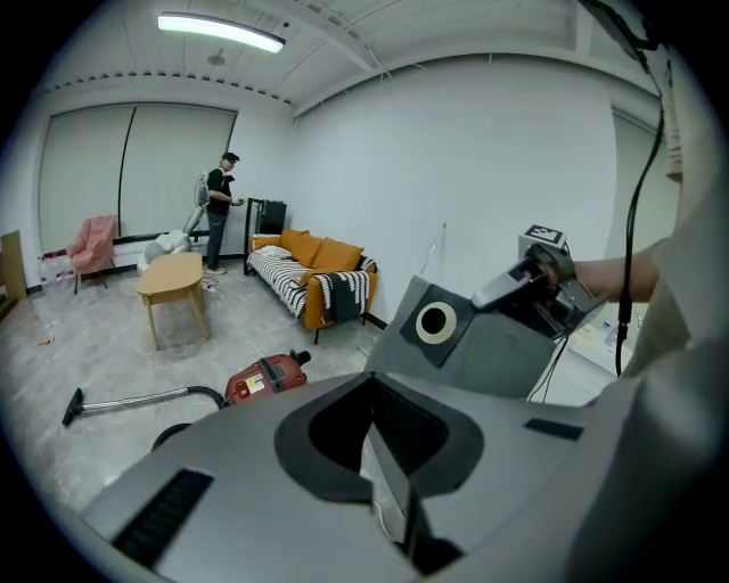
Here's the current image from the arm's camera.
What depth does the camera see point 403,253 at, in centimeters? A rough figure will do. 142 cm
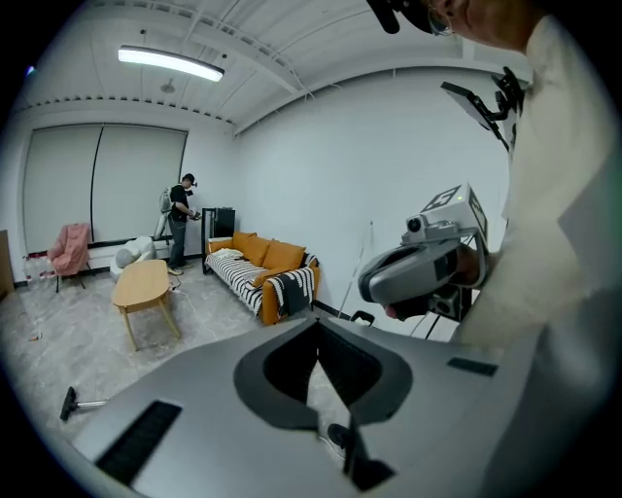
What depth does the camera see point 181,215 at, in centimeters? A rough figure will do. 179 cm
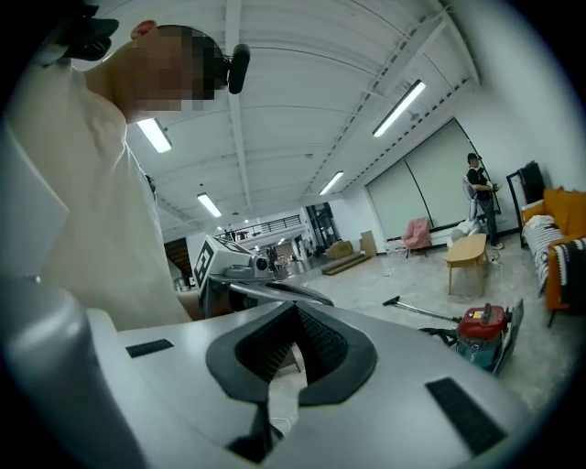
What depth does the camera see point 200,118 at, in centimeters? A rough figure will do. 117 cm
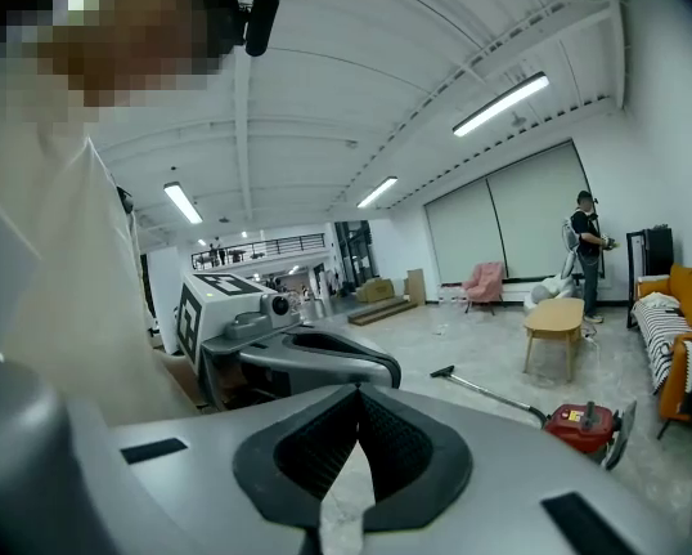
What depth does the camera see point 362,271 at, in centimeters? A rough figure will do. 594 cm
